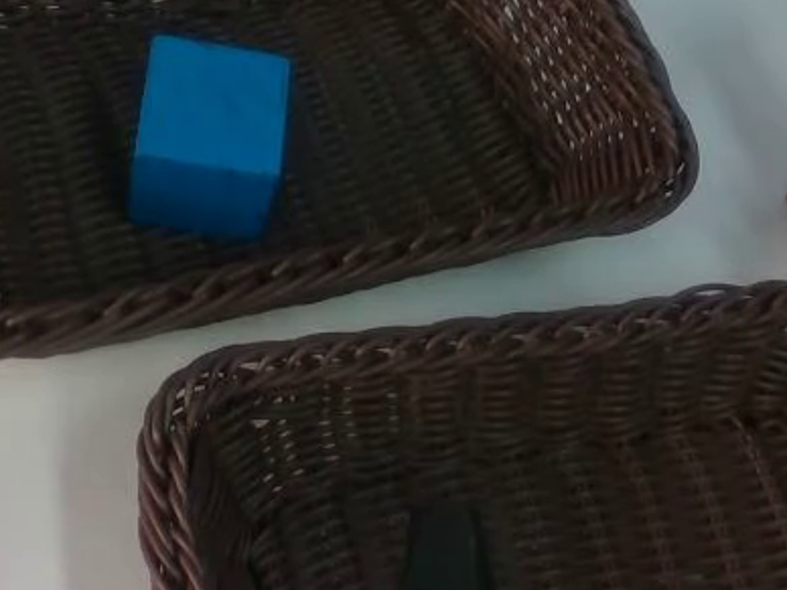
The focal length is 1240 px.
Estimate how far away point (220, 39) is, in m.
0.51
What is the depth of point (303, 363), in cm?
39.2
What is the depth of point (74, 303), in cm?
37.6
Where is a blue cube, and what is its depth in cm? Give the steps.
Pixel: (209, 134)
Edges: (196, 232), (225, 48)
Size in pixels = sqrt((225 - 196)^2 + (232 - 48)^2) = 186 px
Actual size ≈ 6.7 cm
Distance = focal length * actual size / size in pixels = 1240 * 6.7 / 186 = 44.7 cm
